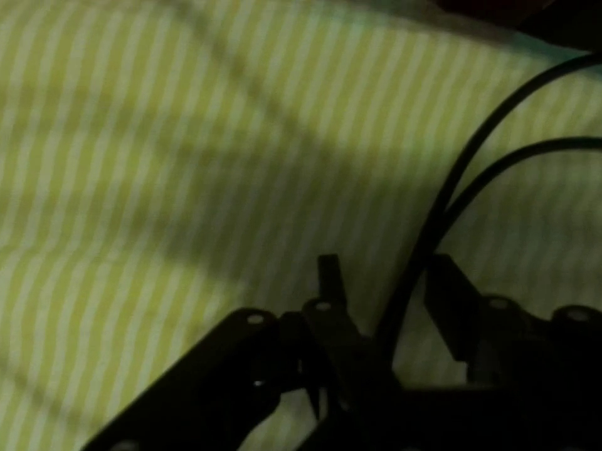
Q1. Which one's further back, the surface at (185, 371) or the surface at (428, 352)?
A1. Probably the surface at (428, 352).

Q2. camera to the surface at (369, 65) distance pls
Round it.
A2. 17cm.

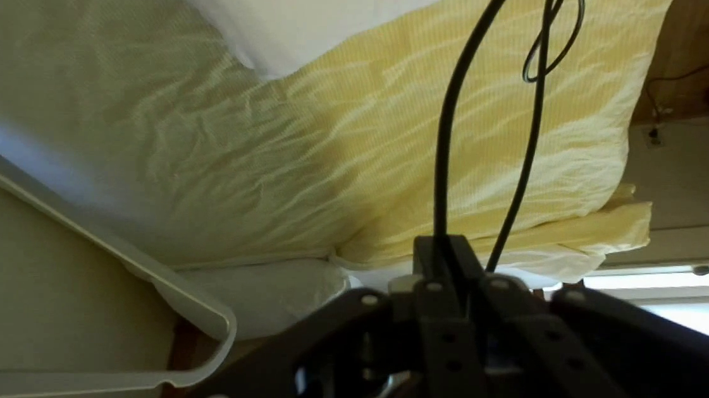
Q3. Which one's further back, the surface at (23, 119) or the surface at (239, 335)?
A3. Probably the surface at (239, 335).

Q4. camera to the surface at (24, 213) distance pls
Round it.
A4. 128cm.

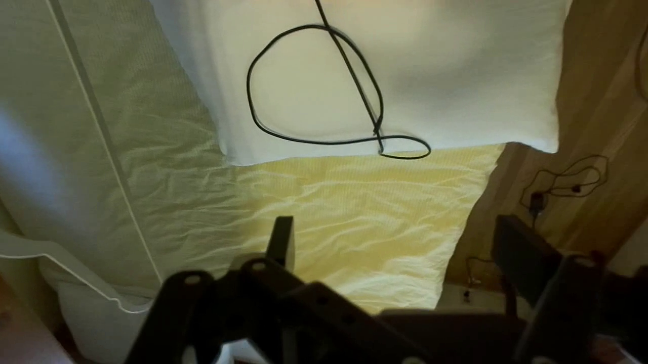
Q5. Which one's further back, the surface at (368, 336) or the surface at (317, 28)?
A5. Probably the surface at (317, 28).

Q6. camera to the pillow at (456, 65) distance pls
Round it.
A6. 57cm.

